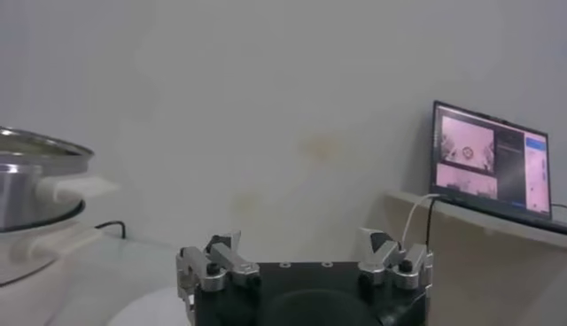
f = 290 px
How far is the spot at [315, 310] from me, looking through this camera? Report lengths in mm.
Roughly 127mm.
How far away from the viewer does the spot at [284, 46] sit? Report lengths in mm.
691mm or so.
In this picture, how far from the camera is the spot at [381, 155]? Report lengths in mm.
Its depth is about 742mm.
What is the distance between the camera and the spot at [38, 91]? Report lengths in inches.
The camera is 25.2in from the spot at [38, 91].
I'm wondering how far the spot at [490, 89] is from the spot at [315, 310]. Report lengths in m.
The distance is about 0.875m.
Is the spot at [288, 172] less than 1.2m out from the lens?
Yep
